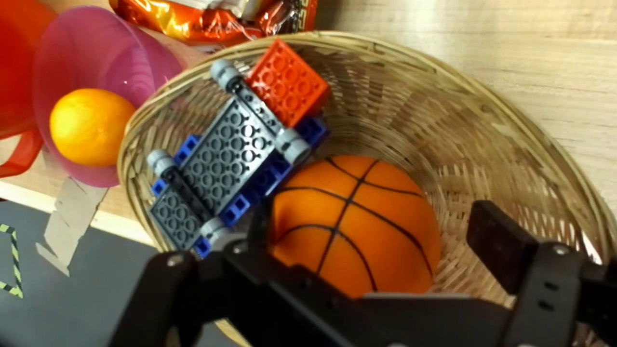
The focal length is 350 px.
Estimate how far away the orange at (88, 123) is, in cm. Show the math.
Real span ~ 5.1 cm
Edges: (75, 162), (100, 89)
Span in pixels = sqrt((100 - 75)**2 + (162 - 89)**2) = 77 px
Depth = focal length * real span / span in pixels = 350 * 5.1 / 77 = 23.2 cm
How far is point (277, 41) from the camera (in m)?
0.148
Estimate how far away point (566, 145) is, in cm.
17.7
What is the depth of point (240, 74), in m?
0.155
